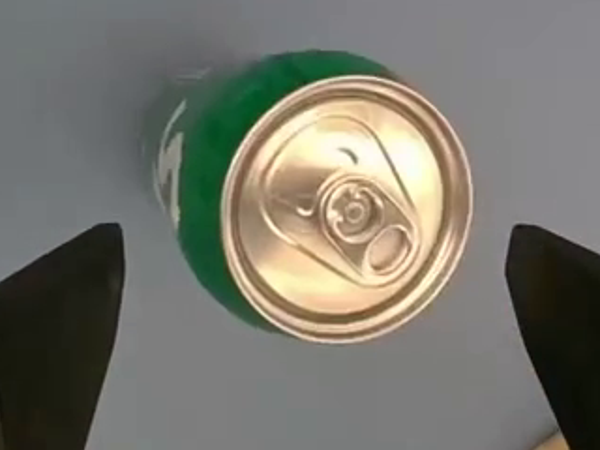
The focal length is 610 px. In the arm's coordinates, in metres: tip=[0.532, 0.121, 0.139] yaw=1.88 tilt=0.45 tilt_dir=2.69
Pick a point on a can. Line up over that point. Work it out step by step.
Can: pixel (317, 192)
Going straight down, the gripper lands at: (319, 252)
Gap right in the picture ~ -0.002 m
Gap up in the picture ~ 0.012 m
Picture right, in the arm's axes = (cos(yaw), sin(yaw)) = (cos(1.88), sin(1.88)) = (-0.304, 0.953)
Picture up, in the arm's axes = (-sin(yaw), cos(yaw)) = (-0.953, -0.304)
Move = gap right * picture right + gap up * picture up = -0.002 * (-0.304, 0.953) + 0.012 * (-0.953, -0.304) = (-0.011, -0.006) m
Goal = tip + move = (0.532, 0.121) + (-0.011, -0.006) = (0.521, 0.115) m
Distance to move = sqrt((-0.011)**2 + (-0.006)**2) = 0.013 m
Lined up to begin with (within 0.02 m)? 0.013 < 0.02, so yes
